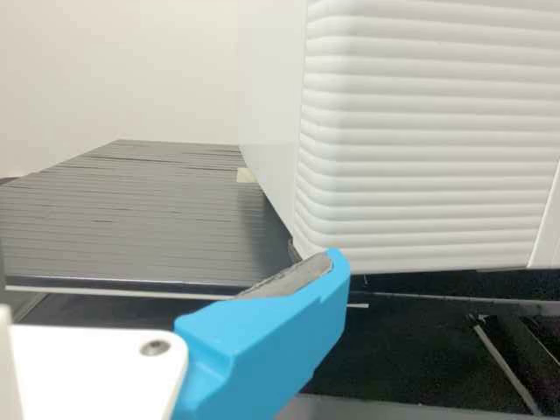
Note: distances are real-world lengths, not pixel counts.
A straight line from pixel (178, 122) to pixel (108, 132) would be 11.9 cm long.
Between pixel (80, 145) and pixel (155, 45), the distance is 21.2 cm.
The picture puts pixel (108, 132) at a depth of 65.8 cm.
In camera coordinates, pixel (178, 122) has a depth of 65.1 cm.
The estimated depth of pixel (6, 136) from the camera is 66.2 cm.
